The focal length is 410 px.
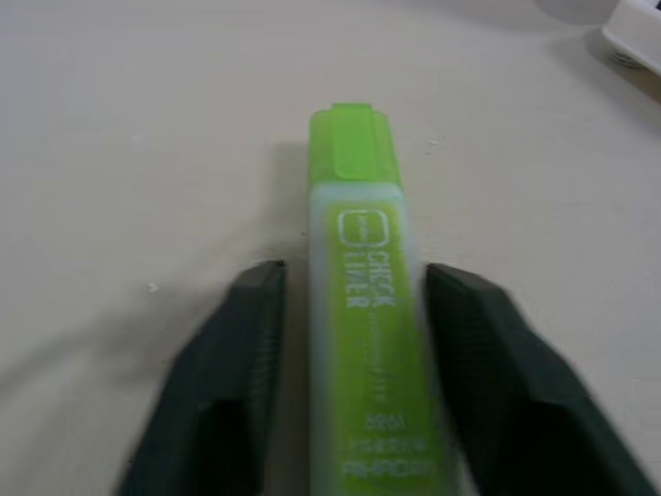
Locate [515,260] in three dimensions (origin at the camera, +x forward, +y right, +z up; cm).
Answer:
(11.7, 5.4, -0.3)

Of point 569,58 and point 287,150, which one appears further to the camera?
point 569,58

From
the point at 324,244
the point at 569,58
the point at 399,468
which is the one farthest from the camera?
the point at 569,58

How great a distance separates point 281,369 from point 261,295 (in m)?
0.03

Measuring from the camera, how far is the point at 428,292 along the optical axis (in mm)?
98

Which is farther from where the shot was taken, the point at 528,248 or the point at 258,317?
the point at 528,248

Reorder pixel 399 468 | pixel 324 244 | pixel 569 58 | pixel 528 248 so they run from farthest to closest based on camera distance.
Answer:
pixel 569 58 → pixel 528 248 → pixel 324 244 → pixel 399 468

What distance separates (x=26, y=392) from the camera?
3.54 inches

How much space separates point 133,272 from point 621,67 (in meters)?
0.23

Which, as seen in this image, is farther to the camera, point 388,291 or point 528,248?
point 528,248

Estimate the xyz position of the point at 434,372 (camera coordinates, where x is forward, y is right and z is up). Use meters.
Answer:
(0.082, 0.021, -0.025)

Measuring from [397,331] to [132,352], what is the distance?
0.06 meters

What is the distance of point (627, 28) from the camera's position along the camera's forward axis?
0.17 metres

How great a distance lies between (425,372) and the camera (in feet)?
0.27

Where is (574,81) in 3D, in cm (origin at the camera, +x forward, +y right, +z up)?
(18.1, 11.0, 7.6)

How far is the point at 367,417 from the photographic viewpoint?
0.247 feet

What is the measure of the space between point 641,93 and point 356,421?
0.643ft

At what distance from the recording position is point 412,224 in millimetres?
126

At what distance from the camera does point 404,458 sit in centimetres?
6.7

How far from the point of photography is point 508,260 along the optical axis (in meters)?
0.12

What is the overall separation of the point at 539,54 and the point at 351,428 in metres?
0.20

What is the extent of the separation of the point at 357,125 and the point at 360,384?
0.241 feet

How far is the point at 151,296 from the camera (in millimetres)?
105
